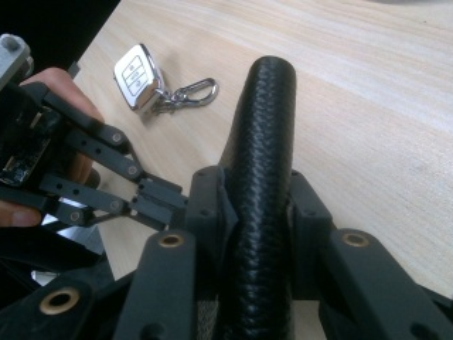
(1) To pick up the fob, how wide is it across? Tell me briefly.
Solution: About 3.8 cm across.
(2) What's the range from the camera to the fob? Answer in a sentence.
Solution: It's roughly 26.1 cm from the lens.
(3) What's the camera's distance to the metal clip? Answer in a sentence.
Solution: It's 25.5 cm away.
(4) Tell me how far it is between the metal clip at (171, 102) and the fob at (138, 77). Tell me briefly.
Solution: Around 3.8 cm, point to point.
